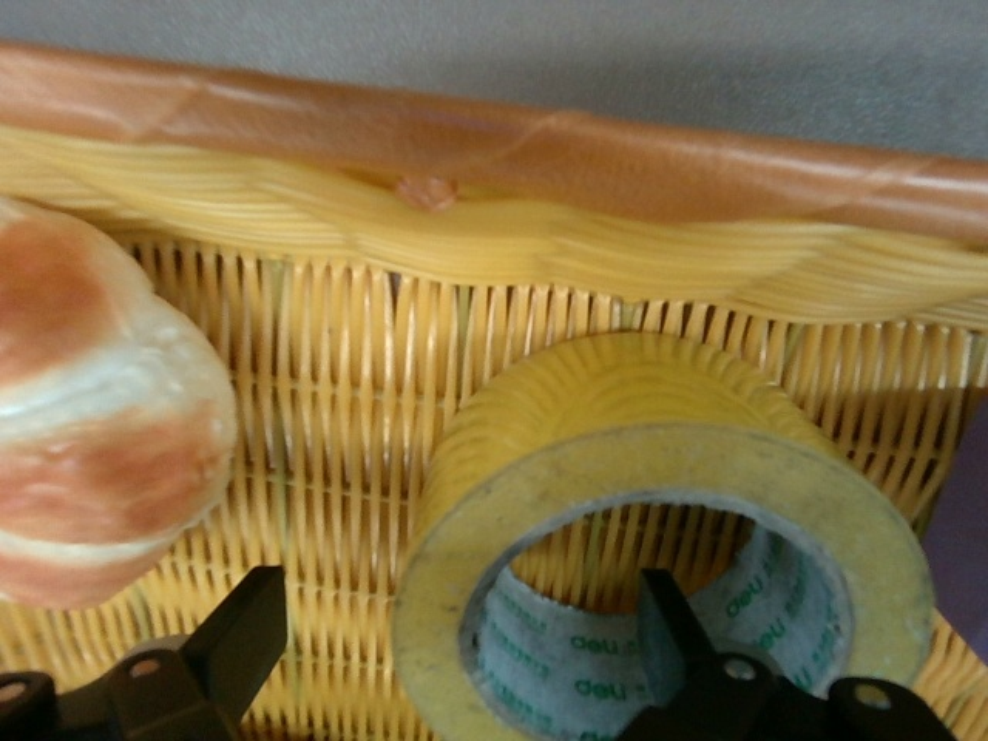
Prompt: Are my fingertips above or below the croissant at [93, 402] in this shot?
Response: below

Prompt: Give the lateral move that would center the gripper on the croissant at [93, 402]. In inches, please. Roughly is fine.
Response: 3 to the left

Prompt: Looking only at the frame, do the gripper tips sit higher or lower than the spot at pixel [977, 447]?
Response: lower

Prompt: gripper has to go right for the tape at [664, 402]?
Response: yes

